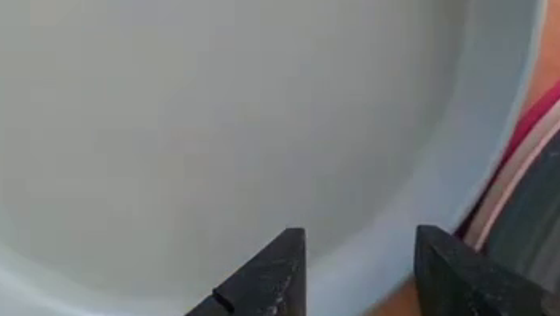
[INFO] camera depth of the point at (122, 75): 15.0 cm
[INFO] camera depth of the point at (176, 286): 14.8 cm
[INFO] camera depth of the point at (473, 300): 7.8 cm
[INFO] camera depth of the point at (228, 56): 14.3 cm
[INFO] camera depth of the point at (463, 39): 12.2 cm
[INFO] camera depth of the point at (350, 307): 11.9 cm
